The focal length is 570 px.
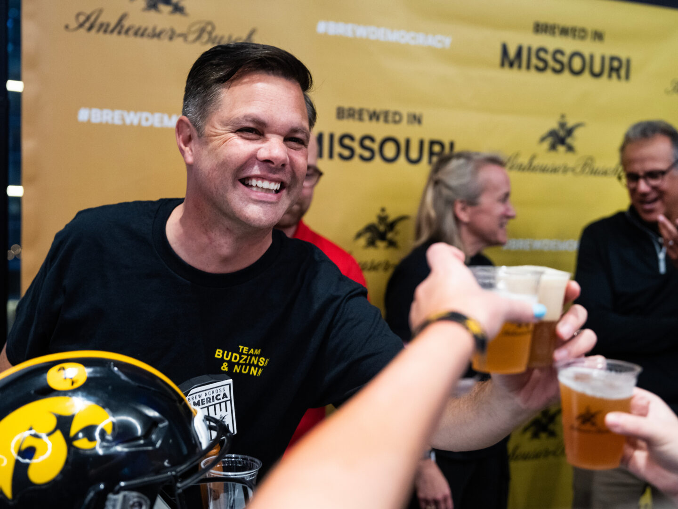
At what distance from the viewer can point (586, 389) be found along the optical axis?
1049 mm

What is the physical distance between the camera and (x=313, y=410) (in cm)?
222

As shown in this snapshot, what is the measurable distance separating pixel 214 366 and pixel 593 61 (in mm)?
3143

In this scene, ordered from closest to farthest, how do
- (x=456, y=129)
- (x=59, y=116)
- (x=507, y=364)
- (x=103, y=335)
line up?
1. (x=507, y=364)
2. (x=103, y=335)
3. (x=59, y=116)
4. (x=456, y=129)

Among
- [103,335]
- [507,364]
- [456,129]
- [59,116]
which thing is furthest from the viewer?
[456,129]

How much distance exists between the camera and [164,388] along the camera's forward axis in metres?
1.10

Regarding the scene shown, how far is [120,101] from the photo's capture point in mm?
2699

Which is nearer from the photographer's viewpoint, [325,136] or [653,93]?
[325,136]

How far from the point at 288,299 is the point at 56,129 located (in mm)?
1657

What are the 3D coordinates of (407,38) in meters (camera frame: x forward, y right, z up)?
(3.13, 0.38, 1.19)

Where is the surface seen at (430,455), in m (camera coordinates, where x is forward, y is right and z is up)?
(2.52, 0.41, -0.89)

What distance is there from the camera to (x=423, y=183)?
3.32 meters

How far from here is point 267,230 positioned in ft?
5.63

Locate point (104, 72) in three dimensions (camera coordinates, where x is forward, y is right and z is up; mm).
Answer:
(2666, -1102, 857)

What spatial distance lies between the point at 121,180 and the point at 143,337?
4.55 feet

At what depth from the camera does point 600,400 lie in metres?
1.03

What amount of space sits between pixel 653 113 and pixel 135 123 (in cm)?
318

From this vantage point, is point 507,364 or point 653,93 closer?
point 507,364

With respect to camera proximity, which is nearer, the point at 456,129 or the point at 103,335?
the point at 103,335

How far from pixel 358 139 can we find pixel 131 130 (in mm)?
1175

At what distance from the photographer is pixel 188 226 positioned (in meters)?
1.72

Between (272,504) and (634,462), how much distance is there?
2.76 ft

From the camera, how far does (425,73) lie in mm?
3187
